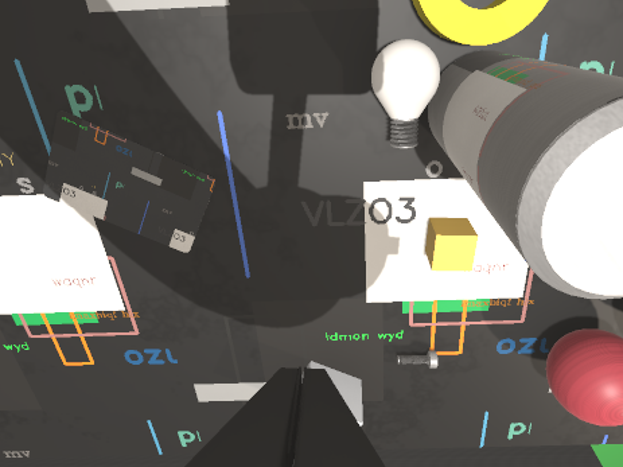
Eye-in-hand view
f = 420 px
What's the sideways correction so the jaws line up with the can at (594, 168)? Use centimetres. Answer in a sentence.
I need to move sideways to line up with the can at (594, 168), and the move is 6.6 centimeters to the right.
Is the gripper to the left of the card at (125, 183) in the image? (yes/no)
no
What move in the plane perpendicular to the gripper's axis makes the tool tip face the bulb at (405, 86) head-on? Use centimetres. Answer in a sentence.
In the plane at right angles to the fingers, the tool must move to align with the bulb at (405, 86) by 3.8 centimeters to the right and 6.9 centimeters up.
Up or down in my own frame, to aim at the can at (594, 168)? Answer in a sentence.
In the wrist camera frame, the gripper points at the can at (594, 168) by going up.
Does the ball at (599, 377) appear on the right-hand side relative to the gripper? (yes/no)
yes
